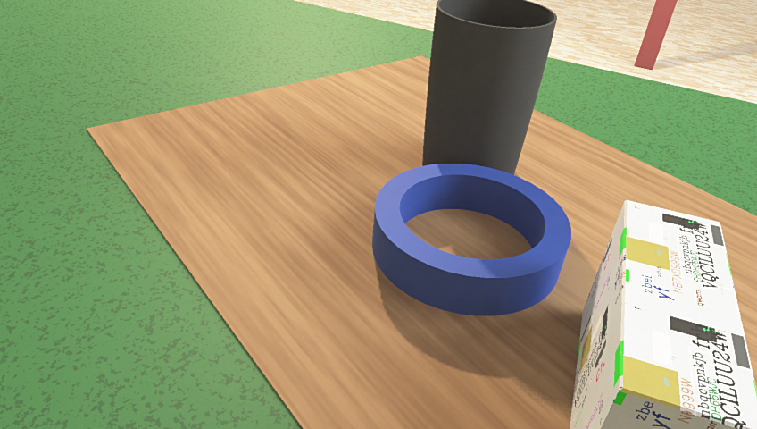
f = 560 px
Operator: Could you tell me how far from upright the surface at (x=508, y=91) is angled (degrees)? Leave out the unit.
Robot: 1
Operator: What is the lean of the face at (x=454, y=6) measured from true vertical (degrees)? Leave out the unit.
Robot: 0
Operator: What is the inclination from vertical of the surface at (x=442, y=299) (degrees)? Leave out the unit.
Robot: 0
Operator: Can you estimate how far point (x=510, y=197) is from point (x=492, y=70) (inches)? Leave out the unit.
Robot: 3
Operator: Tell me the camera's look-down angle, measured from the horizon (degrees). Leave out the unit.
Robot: 35
